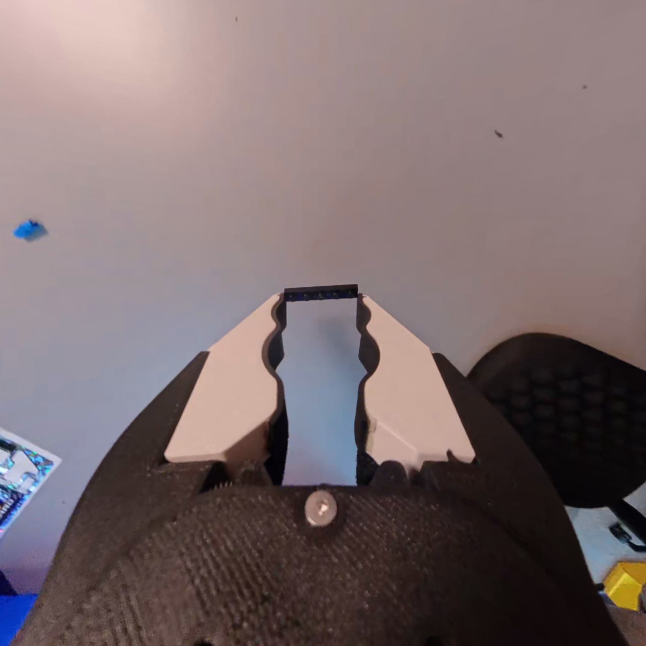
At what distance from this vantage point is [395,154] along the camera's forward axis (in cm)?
15.3

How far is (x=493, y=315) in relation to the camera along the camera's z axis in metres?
0.188

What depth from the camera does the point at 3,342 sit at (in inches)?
7.44

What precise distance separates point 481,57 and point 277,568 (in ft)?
0.712

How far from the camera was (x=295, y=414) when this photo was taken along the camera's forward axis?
0.216 meters

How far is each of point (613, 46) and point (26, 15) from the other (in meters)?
0.288

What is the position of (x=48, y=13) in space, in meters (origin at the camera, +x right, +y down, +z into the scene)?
(-0.130, -0.147, 0.129)

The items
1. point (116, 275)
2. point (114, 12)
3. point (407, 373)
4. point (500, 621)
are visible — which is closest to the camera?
point (500, 621)

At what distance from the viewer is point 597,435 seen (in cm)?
20.2

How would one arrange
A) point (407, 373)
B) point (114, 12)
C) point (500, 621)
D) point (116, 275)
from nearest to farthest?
point (500, 621) → point (407, 373) → point (114, 12) → point (116, 275)

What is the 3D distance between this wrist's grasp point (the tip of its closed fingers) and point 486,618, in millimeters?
129

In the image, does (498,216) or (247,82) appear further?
(498,216)

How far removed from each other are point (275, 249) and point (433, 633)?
0.166 metres

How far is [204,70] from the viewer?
13.8cm

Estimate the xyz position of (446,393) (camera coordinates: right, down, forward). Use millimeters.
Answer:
(36, 21, 79)

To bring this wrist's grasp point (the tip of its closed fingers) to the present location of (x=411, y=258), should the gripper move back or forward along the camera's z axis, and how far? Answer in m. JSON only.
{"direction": "forward", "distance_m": 0.021}

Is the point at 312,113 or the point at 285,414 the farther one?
the point at 285,414

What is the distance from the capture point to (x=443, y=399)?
7.7 centimetres

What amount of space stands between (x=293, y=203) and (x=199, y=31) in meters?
0.088

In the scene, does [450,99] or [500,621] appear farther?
[450,99]

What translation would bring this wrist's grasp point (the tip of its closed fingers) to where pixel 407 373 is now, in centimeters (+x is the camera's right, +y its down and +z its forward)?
(2.7, 3.0, -6.7)

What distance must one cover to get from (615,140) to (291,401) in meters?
0.256

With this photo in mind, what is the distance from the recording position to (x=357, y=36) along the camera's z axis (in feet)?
0.440

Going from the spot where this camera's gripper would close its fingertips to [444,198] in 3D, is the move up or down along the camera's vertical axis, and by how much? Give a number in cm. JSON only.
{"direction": "up", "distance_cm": 6.0}

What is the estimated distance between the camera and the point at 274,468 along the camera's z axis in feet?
0.757

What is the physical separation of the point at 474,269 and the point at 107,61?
23.2 cm

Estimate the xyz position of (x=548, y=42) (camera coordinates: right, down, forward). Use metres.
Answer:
(0.113, -0.141, 0.136)
